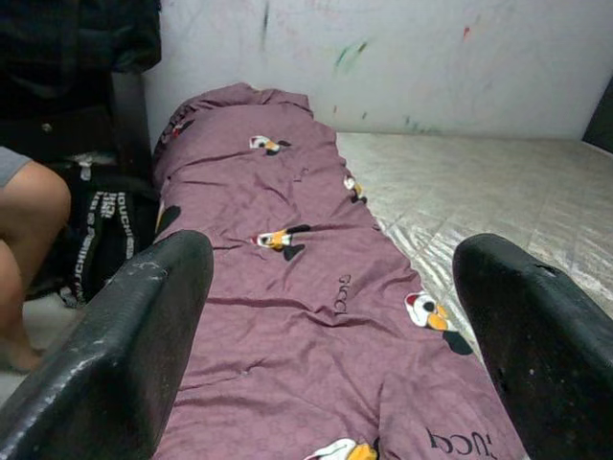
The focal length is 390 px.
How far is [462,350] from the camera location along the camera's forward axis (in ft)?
1.898

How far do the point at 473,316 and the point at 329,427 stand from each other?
0.407m

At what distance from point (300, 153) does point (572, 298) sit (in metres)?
1.092

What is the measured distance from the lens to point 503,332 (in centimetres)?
8.0

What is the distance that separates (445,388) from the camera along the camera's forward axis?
1.572 feet

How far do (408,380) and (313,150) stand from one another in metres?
0.791

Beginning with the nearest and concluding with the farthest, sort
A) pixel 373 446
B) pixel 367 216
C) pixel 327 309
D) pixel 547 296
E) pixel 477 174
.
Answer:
pixel 547 296 < pixel 373 446 < pixel 327 309 < pixel 367 216 < pixel 477 174

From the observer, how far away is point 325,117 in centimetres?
143.8

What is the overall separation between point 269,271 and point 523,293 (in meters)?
0.622

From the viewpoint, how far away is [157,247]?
0.275 ft

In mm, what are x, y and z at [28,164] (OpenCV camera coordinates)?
(-484, -113, 667)

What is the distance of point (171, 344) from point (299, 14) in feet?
4.508

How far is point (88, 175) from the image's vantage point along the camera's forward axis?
1.023 m

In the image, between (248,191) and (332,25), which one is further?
(332,25)

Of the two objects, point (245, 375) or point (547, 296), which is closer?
point (547, 296)

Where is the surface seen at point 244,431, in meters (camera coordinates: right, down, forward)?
(-0.073, 0.228, 0.437)

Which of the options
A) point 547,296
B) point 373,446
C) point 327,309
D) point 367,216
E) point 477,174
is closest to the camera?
point 547,296

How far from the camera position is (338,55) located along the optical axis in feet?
4.383

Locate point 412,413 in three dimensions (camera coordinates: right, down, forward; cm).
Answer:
(11.4, 20.4, 43.0)

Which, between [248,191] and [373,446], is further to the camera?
[248,191]

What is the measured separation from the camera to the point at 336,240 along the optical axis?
0.774m

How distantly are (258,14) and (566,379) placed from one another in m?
1.372

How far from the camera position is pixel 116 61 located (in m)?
0.881
